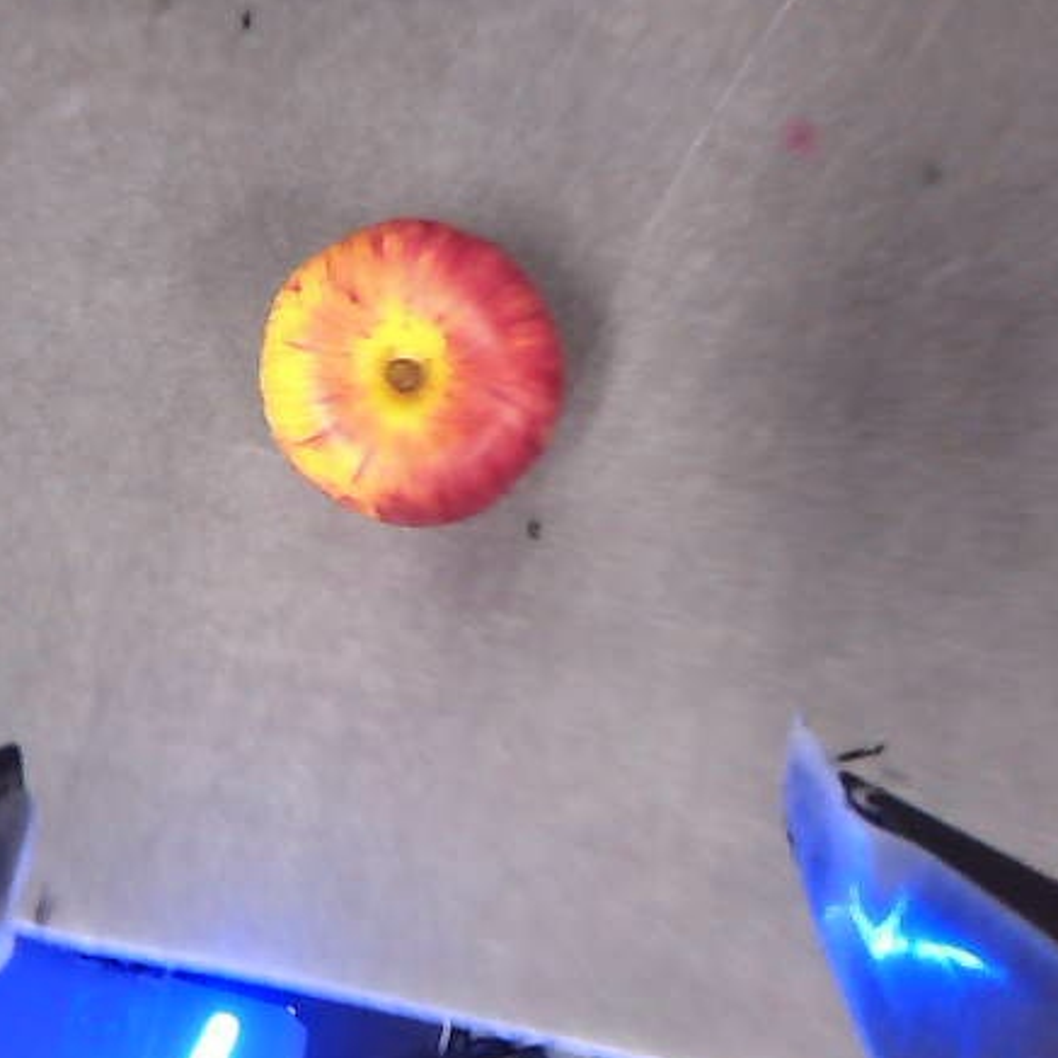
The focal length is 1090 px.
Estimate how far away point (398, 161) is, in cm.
30.9
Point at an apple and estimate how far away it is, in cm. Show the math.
Pixel: (412, 347)
Edge pixels: (304, 265), (517, 477)
Size in pixels = √((517 - 304)² + (477 - 265)²) = 301 px
Physical size ≈ 6.7 cm
Distance = focal length × physical size / size in pixels = 1090 × 6.7 / 301 = 24.3 cm
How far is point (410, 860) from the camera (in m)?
0.291
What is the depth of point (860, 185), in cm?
30.7
